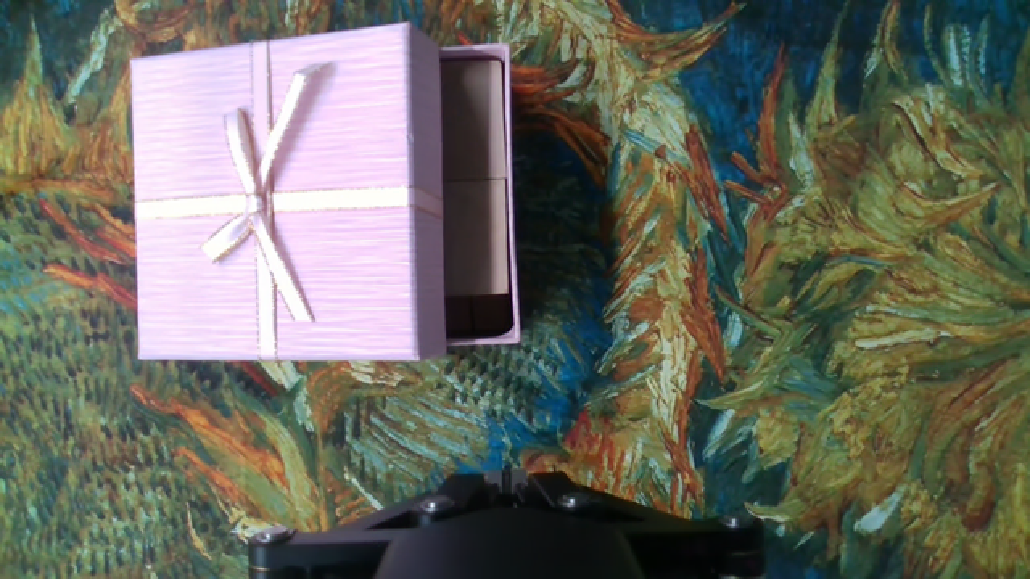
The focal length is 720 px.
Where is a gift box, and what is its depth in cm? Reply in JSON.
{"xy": [324, 139], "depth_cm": 33.4}
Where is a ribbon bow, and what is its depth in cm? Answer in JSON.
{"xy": [248, 224], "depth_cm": 34.5}
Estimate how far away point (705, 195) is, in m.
0.429
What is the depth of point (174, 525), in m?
0.431
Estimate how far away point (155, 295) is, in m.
0.359
